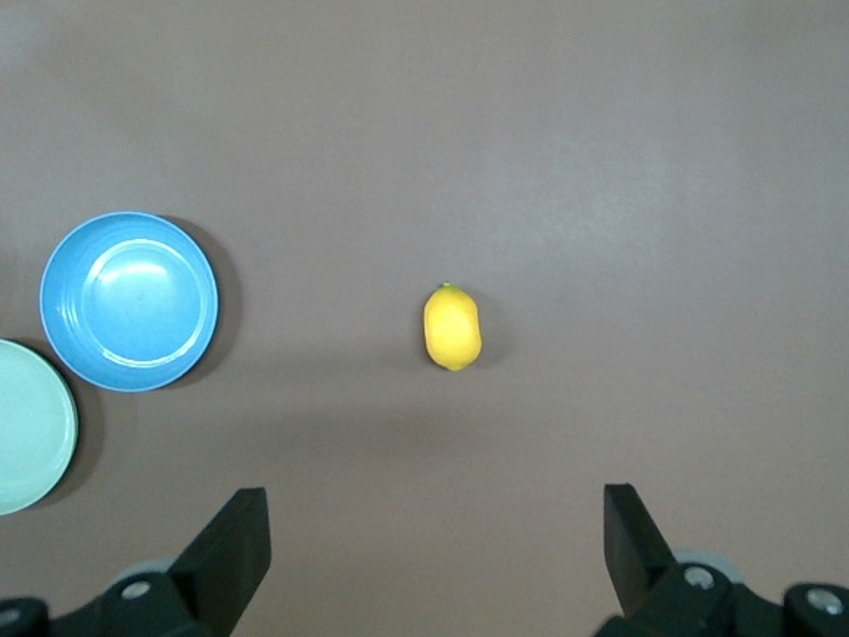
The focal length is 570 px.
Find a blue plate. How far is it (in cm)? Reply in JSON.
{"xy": [128, 298], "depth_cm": 64.5}
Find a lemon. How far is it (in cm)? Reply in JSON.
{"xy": [450, 316], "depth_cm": 58.3}
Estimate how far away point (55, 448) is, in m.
0.655
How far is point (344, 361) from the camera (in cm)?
64.8
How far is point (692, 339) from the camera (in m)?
0.632
